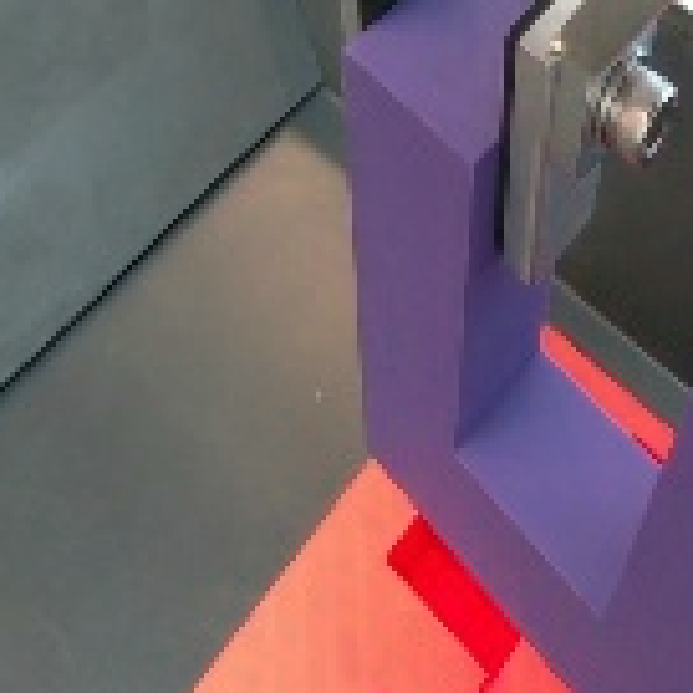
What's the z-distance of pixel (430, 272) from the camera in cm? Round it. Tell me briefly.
Estimated at 15 cm.
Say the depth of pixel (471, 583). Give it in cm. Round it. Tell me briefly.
It's roughly 41 cm from the lens.
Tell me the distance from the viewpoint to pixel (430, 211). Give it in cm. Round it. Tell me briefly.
I'd estimate 14 cm.
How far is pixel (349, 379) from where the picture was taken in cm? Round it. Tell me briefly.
Roughly 48 cm from the viewpoint.
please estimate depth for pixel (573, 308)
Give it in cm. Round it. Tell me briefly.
Roughly 49 cm.
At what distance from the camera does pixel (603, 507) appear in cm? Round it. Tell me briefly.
The depth is 17 cm.
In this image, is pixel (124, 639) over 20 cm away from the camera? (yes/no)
yes
